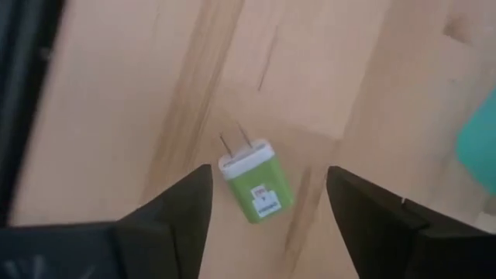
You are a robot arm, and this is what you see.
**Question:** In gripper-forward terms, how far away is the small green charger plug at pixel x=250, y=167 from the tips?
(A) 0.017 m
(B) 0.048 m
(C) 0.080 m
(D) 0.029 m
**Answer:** (D) 0.029 m

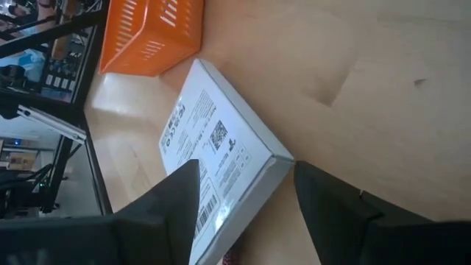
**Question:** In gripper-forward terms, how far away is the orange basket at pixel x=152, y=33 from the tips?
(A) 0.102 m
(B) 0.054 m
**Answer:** (A) 0.102 m

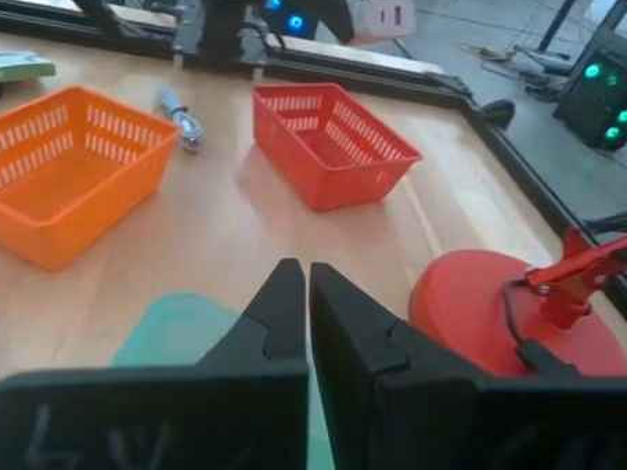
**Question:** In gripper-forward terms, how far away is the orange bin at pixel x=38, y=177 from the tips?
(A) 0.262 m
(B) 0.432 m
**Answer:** (A) 0.262 m

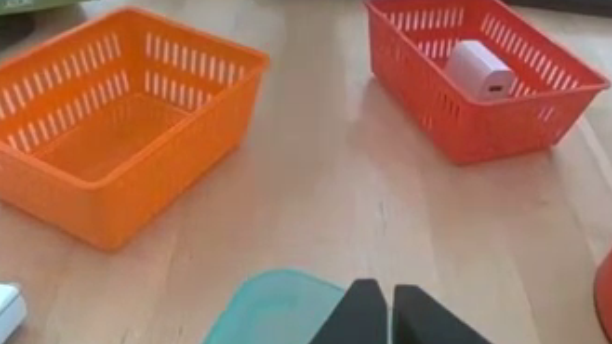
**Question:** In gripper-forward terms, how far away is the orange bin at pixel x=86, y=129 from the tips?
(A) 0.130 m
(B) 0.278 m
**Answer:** (B) 0.278 m

